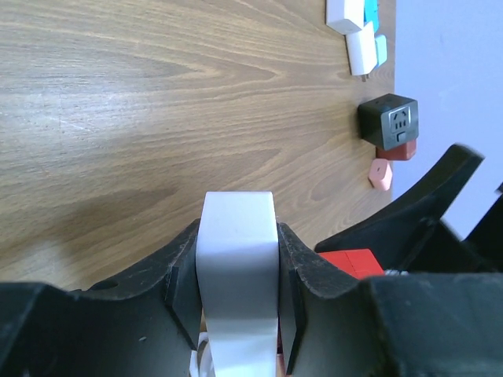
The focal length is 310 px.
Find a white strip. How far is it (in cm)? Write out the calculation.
Position in the image: (236, 247)
Endpoints: (199, 284), (277, 284)
Span in pixels = 277 - 199 = 78 px
Physical span ≈ 3.0 cm
Depth = focal length · physical span / span in pixels = 310 · 3.0 / 78 = 11.9 cm
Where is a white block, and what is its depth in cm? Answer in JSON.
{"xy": [344, 13], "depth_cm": 34.4}
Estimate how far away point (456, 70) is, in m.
0.571
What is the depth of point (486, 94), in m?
0.554
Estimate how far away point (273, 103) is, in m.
0.293
